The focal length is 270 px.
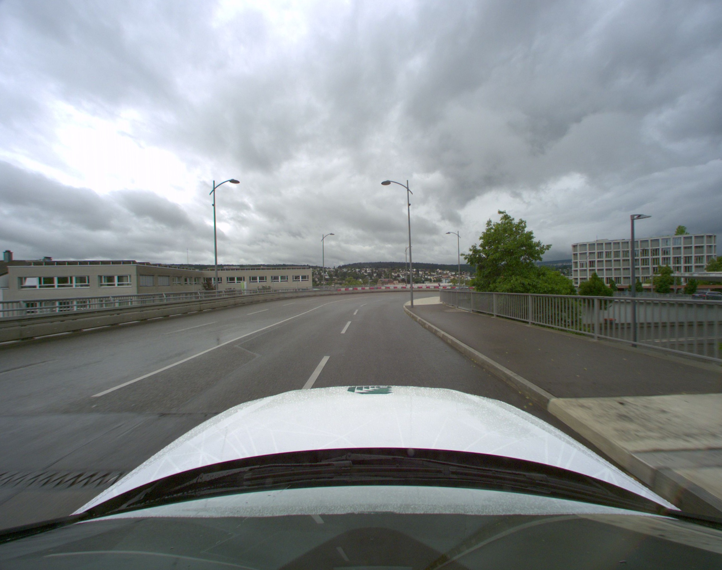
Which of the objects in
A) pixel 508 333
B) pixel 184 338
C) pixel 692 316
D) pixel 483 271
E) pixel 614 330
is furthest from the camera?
pixel 483 271

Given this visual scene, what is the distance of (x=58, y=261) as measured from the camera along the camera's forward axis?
36.9m

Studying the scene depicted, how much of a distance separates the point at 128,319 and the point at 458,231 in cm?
3421

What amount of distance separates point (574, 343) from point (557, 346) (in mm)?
488

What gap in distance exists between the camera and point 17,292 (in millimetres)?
35450

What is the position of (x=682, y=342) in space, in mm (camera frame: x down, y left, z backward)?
(959, -5237, -4466)

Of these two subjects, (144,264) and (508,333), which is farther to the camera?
(144,264)

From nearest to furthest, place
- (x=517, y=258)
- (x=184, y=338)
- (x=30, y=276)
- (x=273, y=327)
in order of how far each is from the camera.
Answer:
(x=184, y=338) < (x=273, y=327) < (x=517, y=258) < (x=30, y=276)

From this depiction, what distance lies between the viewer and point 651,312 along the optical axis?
42.1 metres

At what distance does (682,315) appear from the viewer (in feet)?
14.6

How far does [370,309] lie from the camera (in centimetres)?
1780

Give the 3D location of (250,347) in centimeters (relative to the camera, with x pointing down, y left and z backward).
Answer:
(160, 291, -679)

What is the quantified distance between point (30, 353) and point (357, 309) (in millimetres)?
13701

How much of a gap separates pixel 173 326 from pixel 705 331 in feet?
47.6

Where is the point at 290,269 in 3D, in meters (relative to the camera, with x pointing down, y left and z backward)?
(-3.29, 18.61, -66.38)

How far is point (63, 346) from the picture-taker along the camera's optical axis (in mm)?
7354

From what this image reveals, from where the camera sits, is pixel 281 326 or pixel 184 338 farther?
pixel 281 326

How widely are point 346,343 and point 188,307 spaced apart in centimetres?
1204

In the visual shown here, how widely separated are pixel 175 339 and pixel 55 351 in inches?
99.9

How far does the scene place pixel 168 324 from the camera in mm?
11386

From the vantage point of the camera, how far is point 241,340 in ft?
25.2

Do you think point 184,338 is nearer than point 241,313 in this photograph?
Yes

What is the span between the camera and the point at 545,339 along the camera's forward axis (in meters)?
6.36
